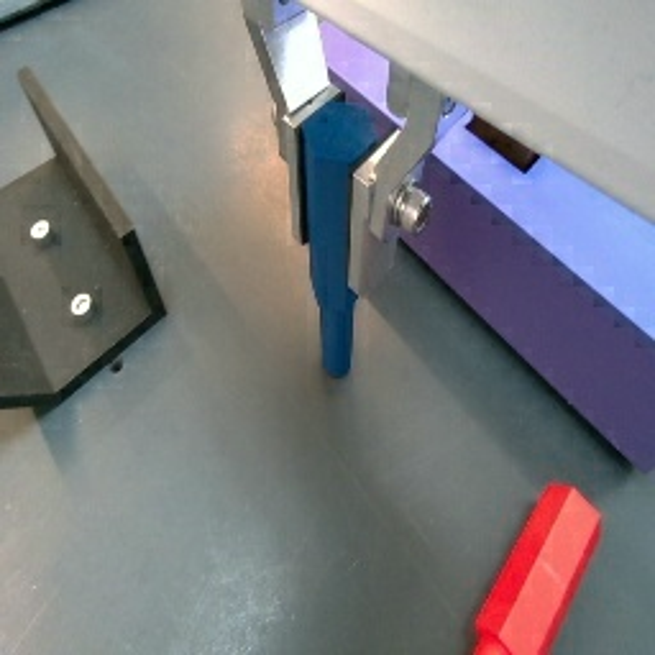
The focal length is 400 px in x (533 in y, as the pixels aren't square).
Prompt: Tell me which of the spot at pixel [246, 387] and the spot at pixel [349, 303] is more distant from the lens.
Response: spot at pixel [246, 387]

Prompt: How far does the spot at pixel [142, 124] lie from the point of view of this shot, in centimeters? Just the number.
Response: 27.1

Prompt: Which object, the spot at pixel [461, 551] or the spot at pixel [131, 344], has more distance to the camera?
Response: spot at pixel [131, 344]

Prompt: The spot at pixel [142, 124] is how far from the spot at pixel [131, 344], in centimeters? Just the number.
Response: 13.4

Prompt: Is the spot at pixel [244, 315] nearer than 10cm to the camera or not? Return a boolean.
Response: false

